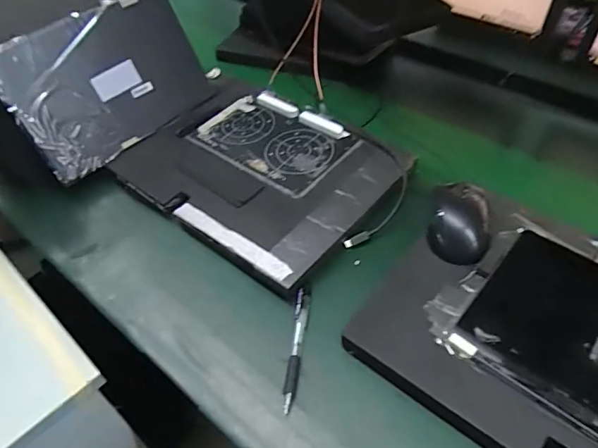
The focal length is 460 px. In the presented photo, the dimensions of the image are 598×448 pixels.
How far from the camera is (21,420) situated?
0.52 meters

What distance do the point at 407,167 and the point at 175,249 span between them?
303 mm

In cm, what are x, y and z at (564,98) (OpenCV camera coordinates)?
(42.5, -20.2, 73.2)

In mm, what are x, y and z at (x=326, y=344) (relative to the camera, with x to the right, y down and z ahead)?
(27, 118, 450)

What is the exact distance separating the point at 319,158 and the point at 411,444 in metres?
0.34

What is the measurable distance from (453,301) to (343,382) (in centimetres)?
13.3

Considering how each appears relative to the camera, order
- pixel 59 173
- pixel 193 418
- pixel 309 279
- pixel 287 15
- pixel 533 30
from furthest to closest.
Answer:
1. pixel 193 418
2. pixel 287 15
3. pixel 533 30
4. pixel 59 173
5. pixel 309 279

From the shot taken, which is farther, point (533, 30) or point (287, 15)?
point (287, 15)

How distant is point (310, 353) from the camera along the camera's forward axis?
442mm

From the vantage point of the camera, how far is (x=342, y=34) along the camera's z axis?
2.255 feet

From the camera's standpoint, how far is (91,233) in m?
0.56

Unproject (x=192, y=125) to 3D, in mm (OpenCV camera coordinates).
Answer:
(-145, -135, 622)

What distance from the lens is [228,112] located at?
2.149 ft

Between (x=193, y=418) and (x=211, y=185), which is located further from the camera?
(x=193, y=418)

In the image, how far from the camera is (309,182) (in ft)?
1.84

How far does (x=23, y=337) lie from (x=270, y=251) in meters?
0.36

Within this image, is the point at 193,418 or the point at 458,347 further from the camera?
the point at 193,418

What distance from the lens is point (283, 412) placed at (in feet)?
1.33

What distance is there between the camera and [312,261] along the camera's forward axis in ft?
1.60

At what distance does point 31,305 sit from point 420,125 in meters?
0.61

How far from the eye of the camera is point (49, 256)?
535mm

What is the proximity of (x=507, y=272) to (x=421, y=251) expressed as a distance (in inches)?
8.38

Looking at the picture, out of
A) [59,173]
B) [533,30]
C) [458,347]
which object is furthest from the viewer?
[533,30]
